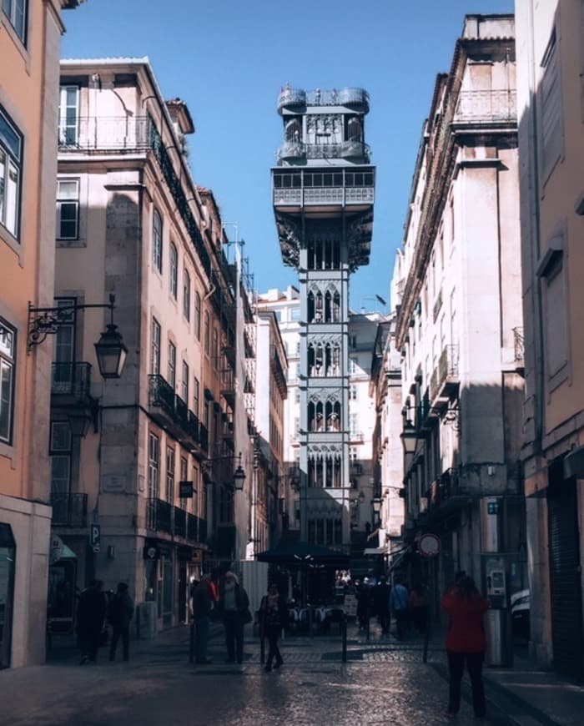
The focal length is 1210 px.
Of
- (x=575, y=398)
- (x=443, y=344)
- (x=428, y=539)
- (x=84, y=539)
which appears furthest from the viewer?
(x=443, y=344)

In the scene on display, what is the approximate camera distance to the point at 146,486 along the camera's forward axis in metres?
33.0

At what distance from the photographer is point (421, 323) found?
153 feet

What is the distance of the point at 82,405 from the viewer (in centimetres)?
3083

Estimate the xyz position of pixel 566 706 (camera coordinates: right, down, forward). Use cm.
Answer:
(297, 372, 1309)

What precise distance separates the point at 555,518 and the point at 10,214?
31.4 feet

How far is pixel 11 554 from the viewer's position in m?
18.5

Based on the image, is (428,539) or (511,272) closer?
(428,539)

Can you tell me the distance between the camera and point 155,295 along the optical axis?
35.1 metres

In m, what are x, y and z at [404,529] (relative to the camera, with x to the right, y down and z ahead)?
(5.24, 7.77, 56.38)

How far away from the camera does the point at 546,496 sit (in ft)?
59.2

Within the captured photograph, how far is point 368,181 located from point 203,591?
61.4 m

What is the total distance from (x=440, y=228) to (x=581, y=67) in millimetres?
23456

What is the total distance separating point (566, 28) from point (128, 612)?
12.5 metres

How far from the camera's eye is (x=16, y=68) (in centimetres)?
1922

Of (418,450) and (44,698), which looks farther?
(418,450)

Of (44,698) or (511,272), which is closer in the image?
(44,698)

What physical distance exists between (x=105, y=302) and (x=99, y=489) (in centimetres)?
494

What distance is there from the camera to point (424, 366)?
45.6 m

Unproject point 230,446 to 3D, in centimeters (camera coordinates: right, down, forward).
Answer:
(-266, 364, 5250)

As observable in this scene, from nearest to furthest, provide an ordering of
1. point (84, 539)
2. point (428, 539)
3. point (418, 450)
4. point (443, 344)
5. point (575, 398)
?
point (575, 398)
point (428, 539)
point (84, 539)
point (443, 344)
point (418, 450)

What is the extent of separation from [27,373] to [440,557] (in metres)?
23.3

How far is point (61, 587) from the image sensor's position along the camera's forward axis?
30.8 metres
